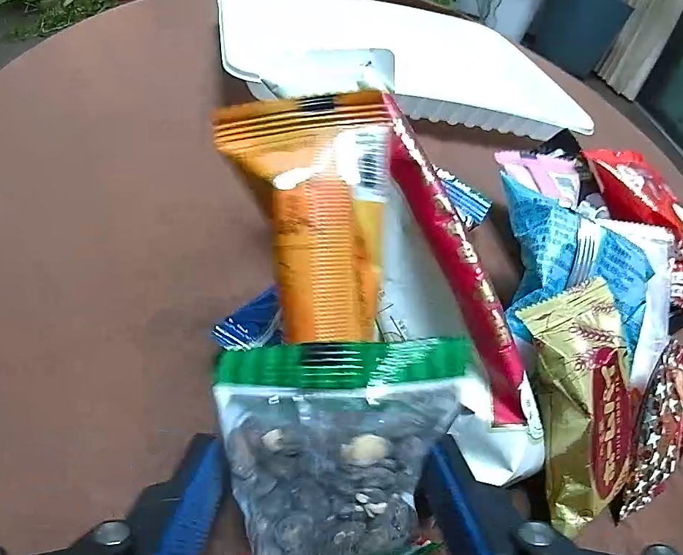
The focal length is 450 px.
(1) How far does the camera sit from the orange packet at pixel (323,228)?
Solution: 105 mm
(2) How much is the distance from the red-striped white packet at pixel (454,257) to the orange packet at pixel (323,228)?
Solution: 40 mm
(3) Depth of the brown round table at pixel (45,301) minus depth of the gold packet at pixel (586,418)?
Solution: 24 mm
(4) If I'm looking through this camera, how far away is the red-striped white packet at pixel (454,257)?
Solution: 123 mm
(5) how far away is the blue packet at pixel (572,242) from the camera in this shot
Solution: 141 mm
